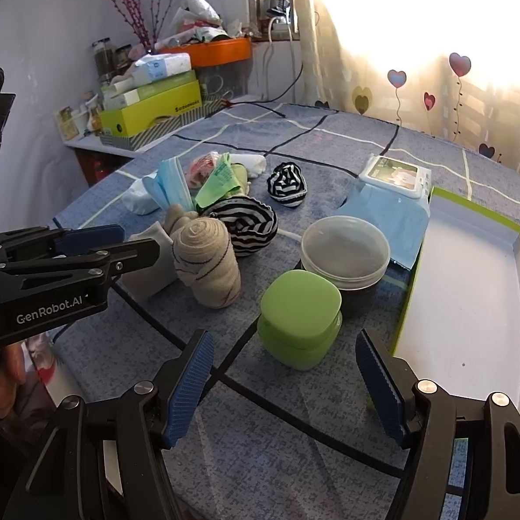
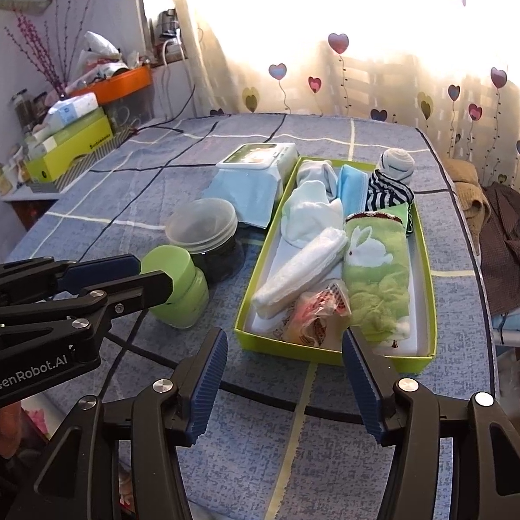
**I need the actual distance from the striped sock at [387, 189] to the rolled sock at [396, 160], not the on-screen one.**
~3.7 cm.

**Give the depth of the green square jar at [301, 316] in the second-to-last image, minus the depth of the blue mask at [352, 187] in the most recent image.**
-12.3 cm.

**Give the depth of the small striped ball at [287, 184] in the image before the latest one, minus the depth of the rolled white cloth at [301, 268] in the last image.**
12.3 cm.

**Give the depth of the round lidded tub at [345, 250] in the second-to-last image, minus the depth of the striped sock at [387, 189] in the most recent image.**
-8.6 cm.

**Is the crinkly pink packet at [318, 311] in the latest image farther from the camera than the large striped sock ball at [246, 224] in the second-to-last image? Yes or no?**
No.

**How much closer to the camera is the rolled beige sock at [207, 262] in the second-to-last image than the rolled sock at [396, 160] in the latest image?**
8.5 cm.

